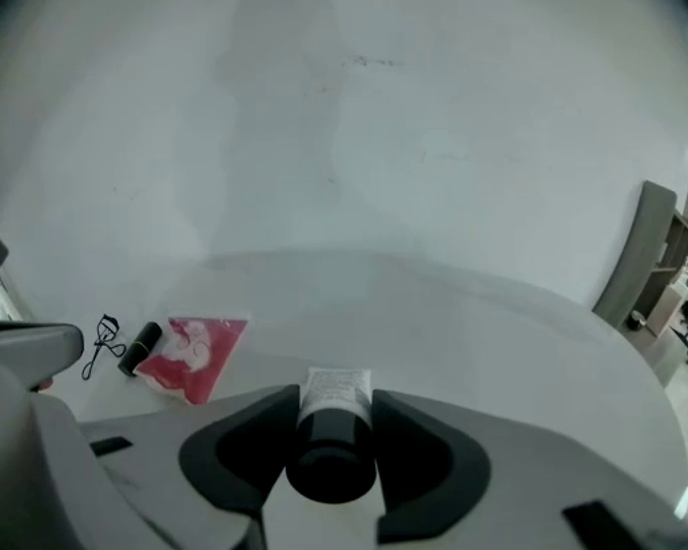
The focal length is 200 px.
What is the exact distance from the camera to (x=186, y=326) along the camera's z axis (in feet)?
0.556

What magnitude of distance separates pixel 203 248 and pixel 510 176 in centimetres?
61.1

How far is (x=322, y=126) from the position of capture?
10.81 inches

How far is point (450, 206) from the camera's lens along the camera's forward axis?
32.2 centimetres

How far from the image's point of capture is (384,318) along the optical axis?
0.740 feet

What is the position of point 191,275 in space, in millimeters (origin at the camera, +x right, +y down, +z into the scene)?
(-293, -2, 332)

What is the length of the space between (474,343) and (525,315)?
10.5cm

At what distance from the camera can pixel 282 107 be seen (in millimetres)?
256

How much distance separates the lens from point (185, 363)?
0.470 feet

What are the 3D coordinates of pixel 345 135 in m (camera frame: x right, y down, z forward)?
(0.003, -0.219, 0.283)

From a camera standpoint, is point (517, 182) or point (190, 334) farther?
point (517, 182)

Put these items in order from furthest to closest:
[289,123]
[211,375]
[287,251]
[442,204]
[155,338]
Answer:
1. [287,251]
2. [442,204]
3. [289,123]
4. [155,338]
5. [211,375]

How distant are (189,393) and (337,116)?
15.37 inches

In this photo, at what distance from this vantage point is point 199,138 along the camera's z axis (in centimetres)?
26.8

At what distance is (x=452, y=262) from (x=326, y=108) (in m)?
0.342

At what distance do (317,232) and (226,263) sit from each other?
18.7 centimetres

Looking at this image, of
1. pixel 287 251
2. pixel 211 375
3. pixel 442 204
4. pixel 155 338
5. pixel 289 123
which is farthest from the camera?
pixel 287 251

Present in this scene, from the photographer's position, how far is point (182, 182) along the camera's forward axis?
30.4 centimetres

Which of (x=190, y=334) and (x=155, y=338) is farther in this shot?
(x=155, y=338)

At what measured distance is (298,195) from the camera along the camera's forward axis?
1.081 feet

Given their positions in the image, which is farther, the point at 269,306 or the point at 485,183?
the point at 485,183

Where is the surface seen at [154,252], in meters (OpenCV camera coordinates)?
(-0.445, -0.058, 0.367)

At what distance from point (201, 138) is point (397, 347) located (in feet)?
1.445
